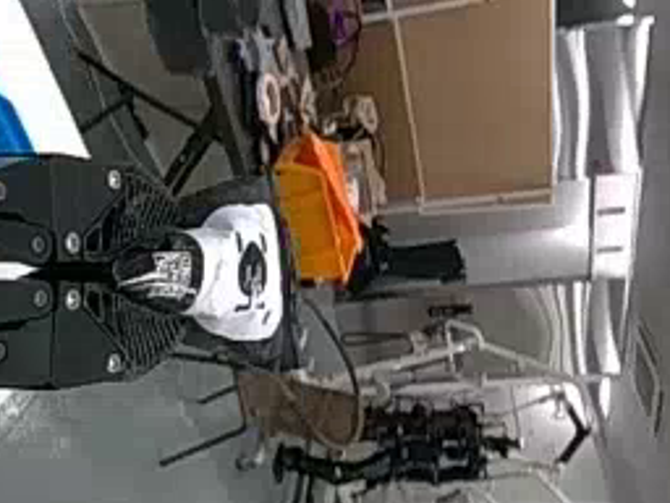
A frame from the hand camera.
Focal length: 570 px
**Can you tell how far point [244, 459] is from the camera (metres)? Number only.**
2.817

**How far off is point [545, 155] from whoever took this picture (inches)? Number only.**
144.9

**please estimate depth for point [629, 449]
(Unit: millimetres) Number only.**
5332

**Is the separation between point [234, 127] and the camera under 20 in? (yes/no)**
No

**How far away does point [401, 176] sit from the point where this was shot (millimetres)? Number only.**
3764

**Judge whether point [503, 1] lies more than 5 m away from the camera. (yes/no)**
No

